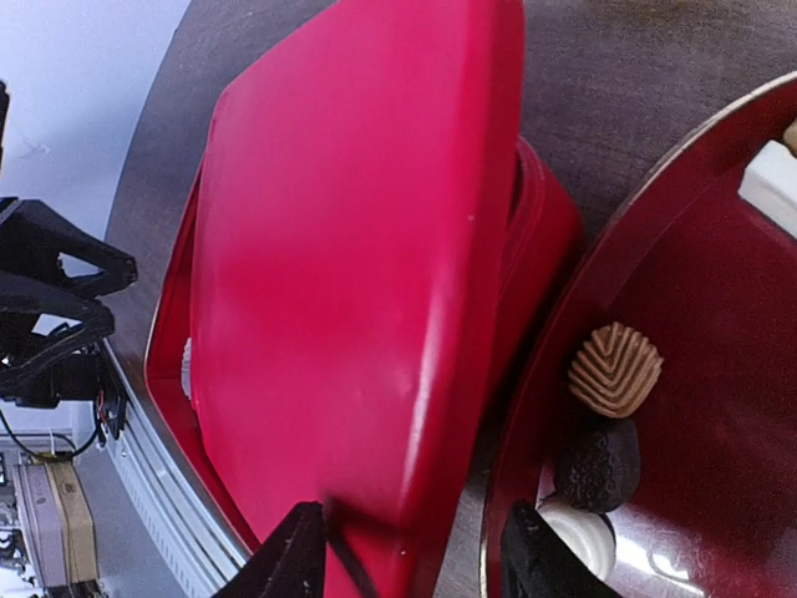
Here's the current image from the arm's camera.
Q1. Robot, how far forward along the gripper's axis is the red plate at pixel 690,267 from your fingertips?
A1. 49 millimetres

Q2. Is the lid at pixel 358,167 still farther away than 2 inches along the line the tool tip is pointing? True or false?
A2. false

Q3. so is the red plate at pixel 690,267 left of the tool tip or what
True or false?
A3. false

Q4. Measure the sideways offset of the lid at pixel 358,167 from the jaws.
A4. left 11 millimetres

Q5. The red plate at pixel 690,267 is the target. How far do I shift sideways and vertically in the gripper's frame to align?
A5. right 92 millimetres, up 49 millimetres

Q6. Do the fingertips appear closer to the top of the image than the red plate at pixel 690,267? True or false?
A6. false

